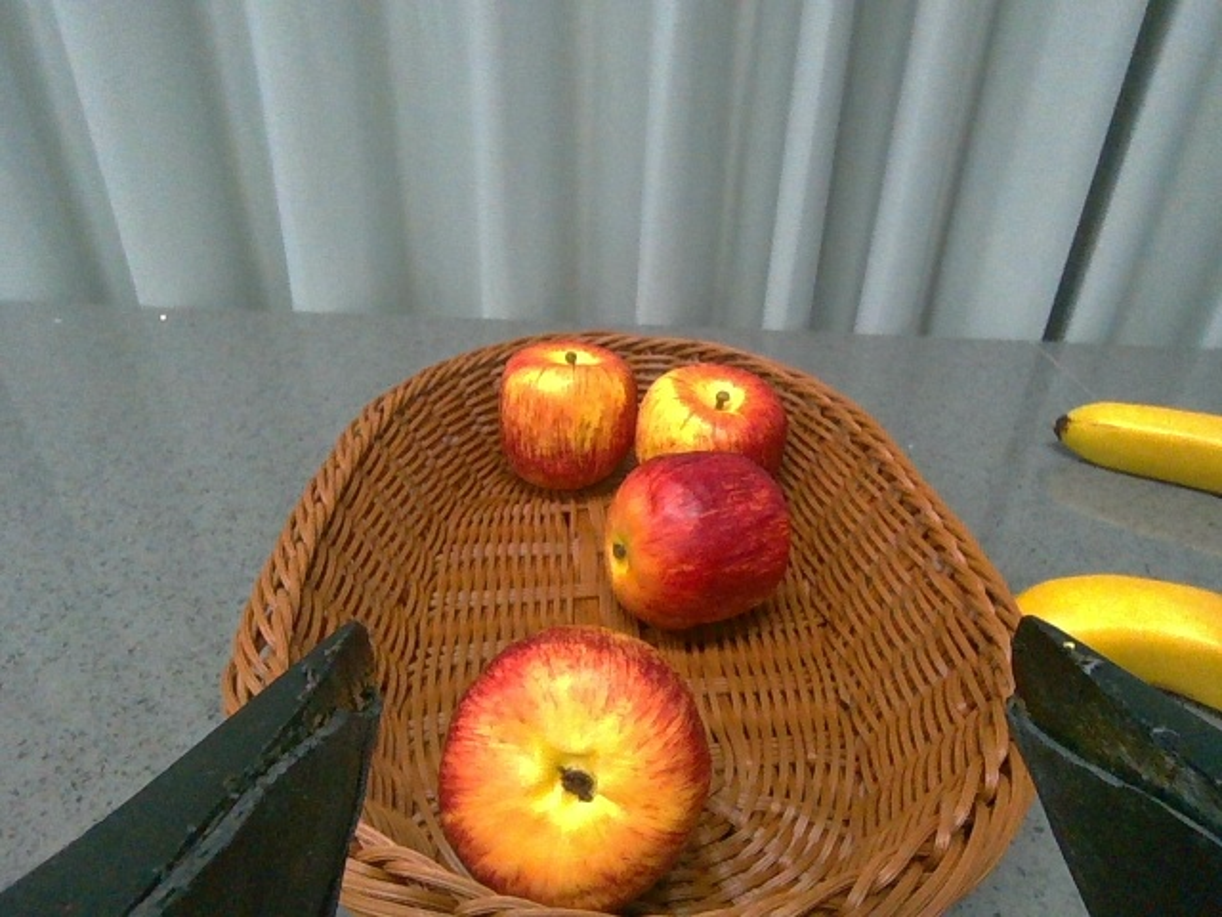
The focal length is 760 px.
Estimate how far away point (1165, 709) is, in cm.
7.9
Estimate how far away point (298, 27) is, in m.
0.552
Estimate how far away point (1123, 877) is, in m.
0.080
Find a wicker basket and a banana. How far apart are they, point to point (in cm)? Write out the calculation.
Wicker basket: pixel (871, 784), depth ~ 23.7 cm
Banana: pixel (1165, 444), depth ~ 42.9 cm
Difference across the image ~ 26.0 cm
Depth difference = 42.9 - 23.7 = 19.2 cm
Total distance = sqrt(difference across the image**2 + depth difference**2) = sqrt(26.0**2 + 19.2**2) = 32.3 cm
